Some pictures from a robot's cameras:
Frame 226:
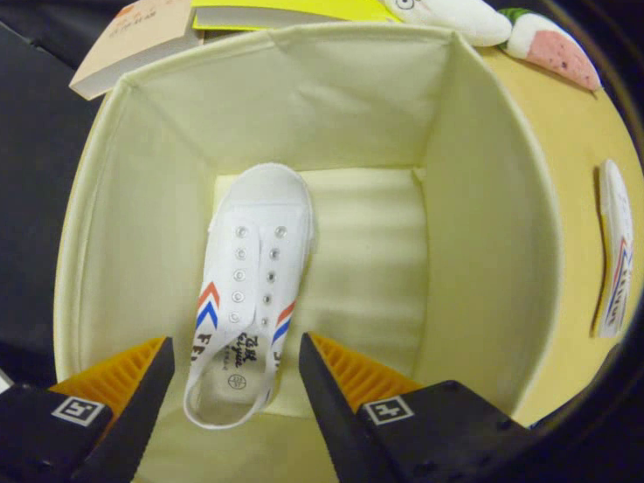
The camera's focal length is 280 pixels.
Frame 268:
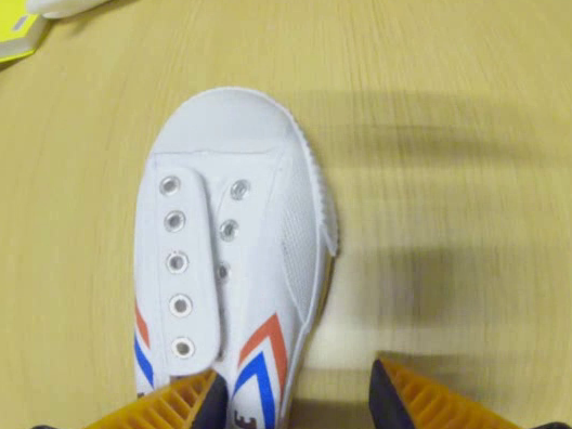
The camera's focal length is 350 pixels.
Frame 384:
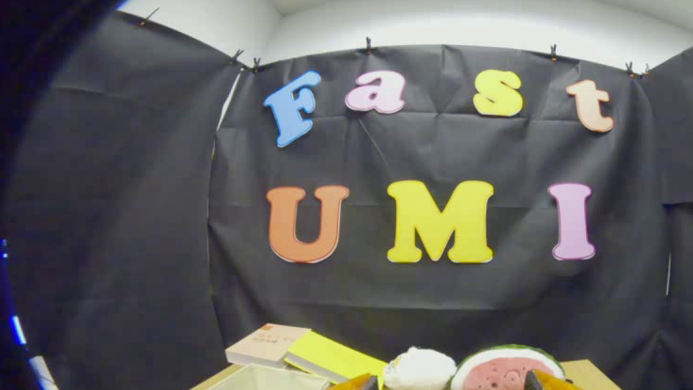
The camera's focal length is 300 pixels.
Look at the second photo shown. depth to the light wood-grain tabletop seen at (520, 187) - 15.7 cm
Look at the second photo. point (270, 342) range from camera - 12.5 cm
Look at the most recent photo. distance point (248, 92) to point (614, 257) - 156.0 cm
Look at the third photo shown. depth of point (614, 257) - 63.9 cm
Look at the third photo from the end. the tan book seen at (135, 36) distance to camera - 17.6 cm
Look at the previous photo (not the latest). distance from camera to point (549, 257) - 14.4 cm
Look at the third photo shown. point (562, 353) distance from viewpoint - 61.9 cm
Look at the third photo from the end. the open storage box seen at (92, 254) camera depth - 10.0 cm
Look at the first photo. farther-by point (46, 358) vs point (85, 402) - 39.1 cm
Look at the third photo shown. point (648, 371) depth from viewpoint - 46.0 cm
